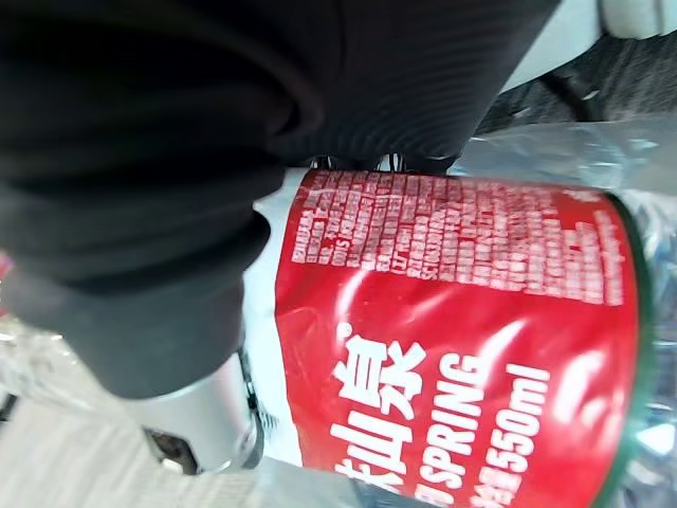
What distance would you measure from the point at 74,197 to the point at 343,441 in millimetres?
71

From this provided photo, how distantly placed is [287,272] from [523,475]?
6.5 cm

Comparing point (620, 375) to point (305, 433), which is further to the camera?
point (305, 433)

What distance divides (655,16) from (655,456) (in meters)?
0.419

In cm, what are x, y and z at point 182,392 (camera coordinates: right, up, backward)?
(-2.9, -2.4, -6.3)

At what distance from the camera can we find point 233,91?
4.1 centimetres

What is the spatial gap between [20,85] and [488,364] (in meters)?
0.080

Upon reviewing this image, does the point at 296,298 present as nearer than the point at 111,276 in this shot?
No

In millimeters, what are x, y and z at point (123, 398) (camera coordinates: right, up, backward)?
(-41, -26, -64)

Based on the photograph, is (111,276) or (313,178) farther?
(313,178)

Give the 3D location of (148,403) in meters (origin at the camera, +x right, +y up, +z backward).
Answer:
(-0.036, -0.027, -0.064)

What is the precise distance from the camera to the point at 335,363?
0.071 meters

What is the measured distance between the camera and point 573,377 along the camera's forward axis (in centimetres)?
6.1

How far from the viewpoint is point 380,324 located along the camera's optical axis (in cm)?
6.9

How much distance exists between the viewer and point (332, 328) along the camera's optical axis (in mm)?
71

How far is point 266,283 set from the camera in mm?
74

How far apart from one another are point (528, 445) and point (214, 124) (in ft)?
0.262

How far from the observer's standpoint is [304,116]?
0.055 m

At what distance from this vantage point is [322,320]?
0.233 feet

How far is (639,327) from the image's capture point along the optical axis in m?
0.060

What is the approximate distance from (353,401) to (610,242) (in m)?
0.065
